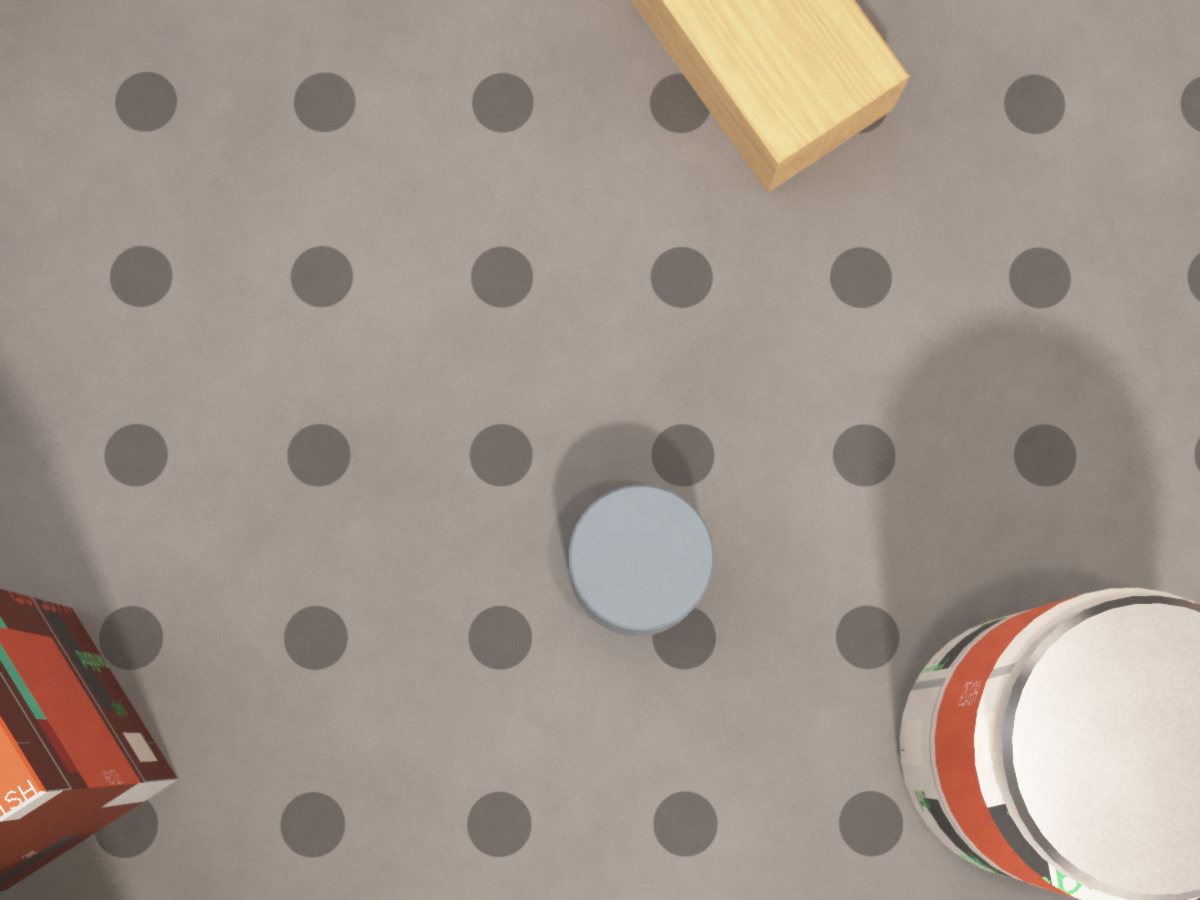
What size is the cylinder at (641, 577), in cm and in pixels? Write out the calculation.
Actual span ≈ 4.2 cm
Edges: (641, 485), (641, 635)
Apparent span = 635 − 485 = 150 px
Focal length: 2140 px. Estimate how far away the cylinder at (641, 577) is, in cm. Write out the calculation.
Depth = focal length × actual span / apparent span = 2140 × 4.2 / 150 = 59.9 cm
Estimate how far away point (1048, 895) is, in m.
0.630
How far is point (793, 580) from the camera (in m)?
0.641
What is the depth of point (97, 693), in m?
0.593
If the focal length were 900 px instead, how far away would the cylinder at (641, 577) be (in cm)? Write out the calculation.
Depth = focal length × actual span / apparent span = 900 × 4.2 / 150 = 25.2 cm
